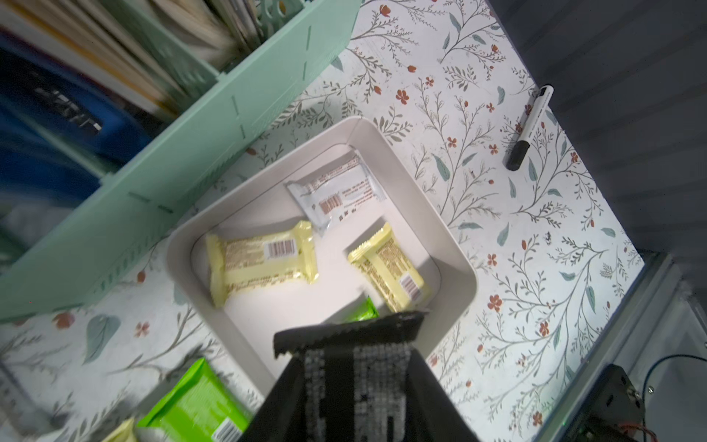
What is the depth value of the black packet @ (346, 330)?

That's 8.3 centimetres.

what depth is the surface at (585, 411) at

Around 29.6 centimetres.

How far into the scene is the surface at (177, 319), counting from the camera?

About 19.9 centimetres from the camera.

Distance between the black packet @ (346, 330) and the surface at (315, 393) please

About 1.9 centimetres.

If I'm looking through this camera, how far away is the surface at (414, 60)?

It's roughly 30.4 centimetres from the lens.

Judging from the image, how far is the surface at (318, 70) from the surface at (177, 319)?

Looks like 25.0 centimetres.

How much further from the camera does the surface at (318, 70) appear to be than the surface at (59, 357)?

It's 7.8 centimetres deeper.

